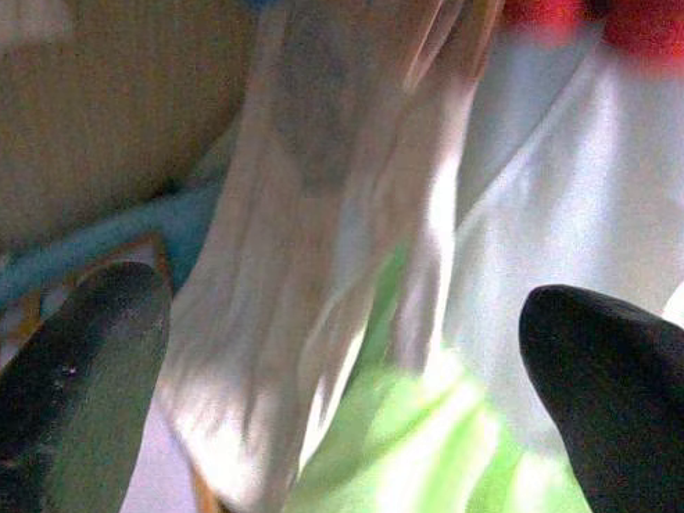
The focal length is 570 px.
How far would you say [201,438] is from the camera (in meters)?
0.452

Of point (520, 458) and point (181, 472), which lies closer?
point (520, 458)

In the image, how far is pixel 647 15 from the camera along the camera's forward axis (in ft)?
0.364

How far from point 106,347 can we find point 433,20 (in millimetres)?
97

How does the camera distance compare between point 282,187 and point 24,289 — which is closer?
point 282,187

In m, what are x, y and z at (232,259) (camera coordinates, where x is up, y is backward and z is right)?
(-0.003, -0.463, -0.088)

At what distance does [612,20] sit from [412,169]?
0.128 m

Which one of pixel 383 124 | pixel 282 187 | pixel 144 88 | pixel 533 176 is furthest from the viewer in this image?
pixel 144 88

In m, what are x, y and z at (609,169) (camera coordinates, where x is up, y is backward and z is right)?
(0.042, -0.288, 0.130)

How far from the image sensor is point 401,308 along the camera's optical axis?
0.797ft

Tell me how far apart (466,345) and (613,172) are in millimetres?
124

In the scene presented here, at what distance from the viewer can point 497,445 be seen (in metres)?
0.325

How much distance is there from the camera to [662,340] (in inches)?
2.98

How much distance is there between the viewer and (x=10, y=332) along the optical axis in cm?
55.8

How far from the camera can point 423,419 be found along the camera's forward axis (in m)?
0.335

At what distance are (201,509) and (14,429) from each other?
16.39 inches

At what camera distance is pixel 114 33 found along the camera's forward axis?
49.1 cm

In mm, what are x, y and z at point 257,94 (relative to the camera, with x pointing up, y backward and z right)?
(110, -393, -57)

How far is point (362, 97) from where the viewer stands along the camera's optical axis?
11.17 inches

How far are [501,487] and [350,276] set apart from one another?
0.142 meters

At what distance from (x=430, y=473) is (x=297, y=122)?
0.717 ft

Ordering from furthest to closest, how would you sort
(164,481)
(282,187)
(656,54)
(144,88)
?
(144,88)
(164,481)
(282,187)
(656,54)

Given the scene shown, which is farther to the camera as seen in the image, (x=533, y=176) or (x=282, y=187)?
(x=282, y=187)
